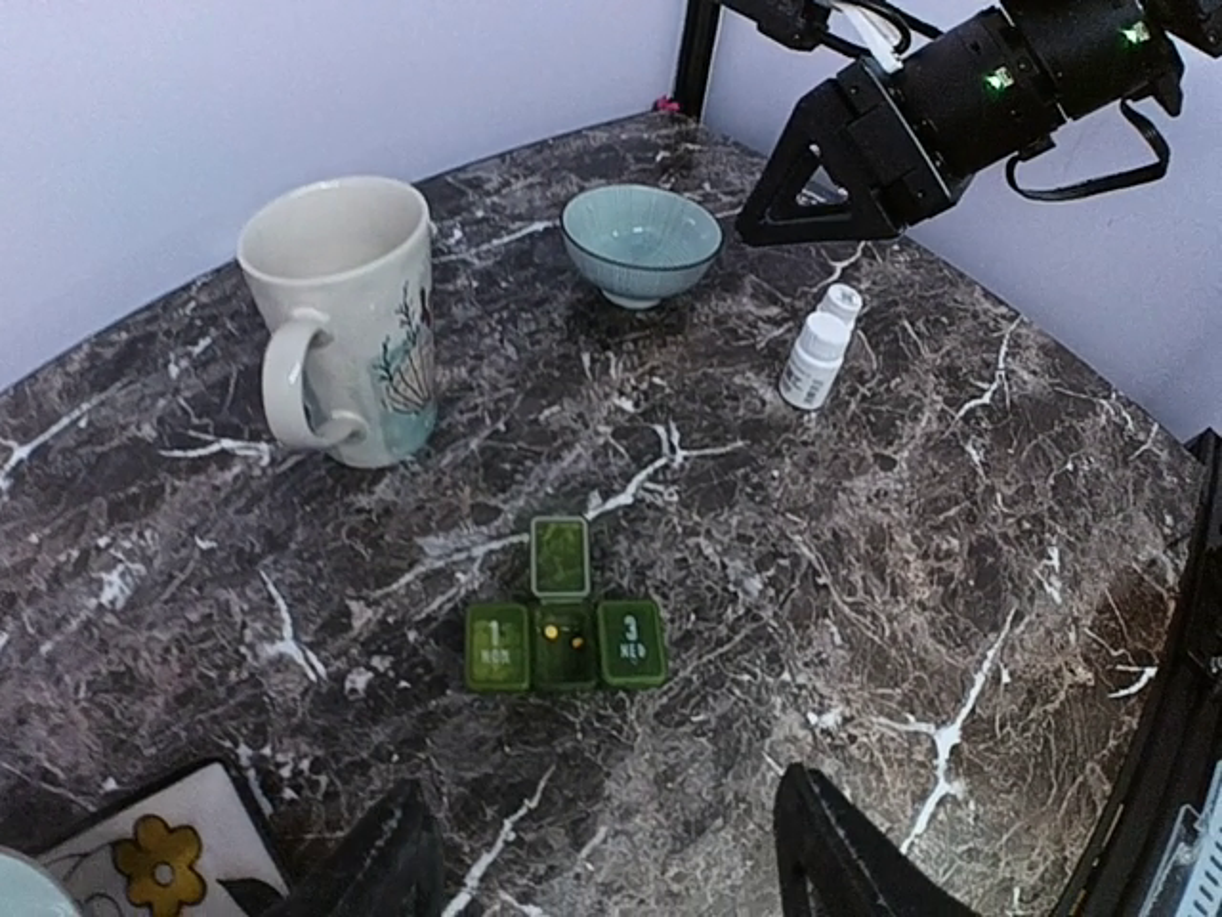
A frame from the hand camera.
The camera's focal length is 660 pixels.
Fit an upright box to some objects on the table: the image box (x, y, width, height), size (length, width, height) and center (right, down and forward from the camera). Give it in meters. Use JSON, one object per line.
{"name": "green square tile", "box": [531, 516, 59, 88], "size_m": [0.038, 0.027, 0.029], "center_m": [-0.025, 0.053, 0.311]}

